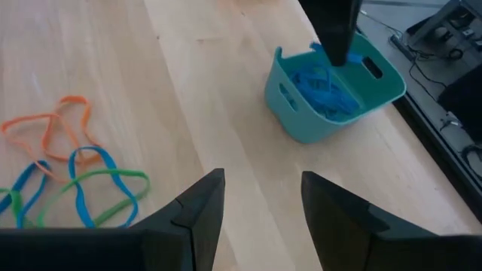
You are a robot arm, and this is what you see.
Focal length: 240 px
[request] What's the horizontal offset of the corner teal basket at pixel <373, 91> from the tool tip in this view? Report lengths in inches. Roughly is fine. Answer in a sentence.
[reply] In the left-right direction, the corner teal basket at pixel <373, 91> is displaced from the claw by 6 in right.
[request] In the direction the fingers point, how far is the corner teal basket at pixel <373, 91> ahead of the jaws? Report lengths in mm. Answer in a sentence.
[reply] Along the tool axis, the corner teal basket at pixel <373, 91> sits beyond the tool tip by 216 mm.
